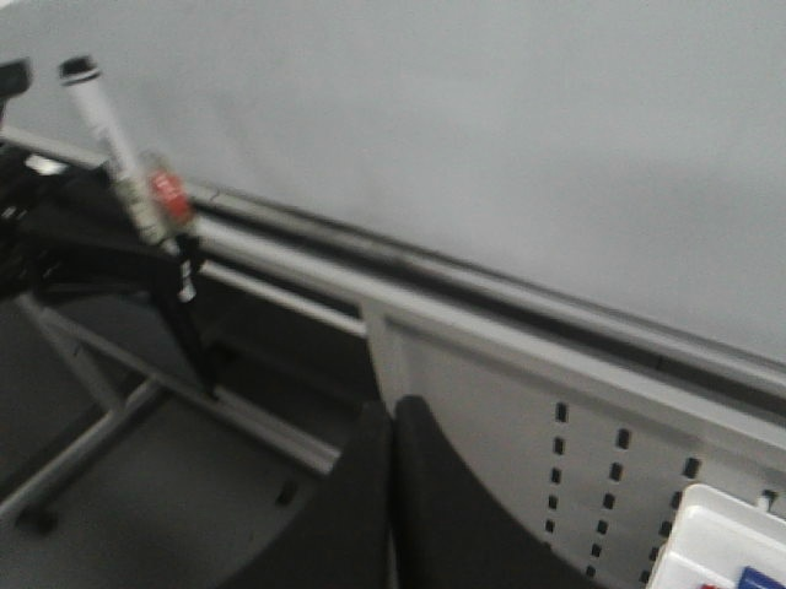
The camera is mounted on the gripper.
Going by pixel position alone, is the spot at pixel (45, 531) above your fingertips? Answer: No.
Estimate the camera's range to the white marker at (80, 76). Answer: The camera is 9.9 in from the white marker.
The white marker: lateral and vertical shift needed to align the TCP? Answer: Move 5.1 in to the left and 2.4 in up to align with the white marker.
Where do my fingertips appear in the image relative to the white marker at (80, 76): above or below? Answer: In the image, the fingertips are below the white marker at (80, 76).
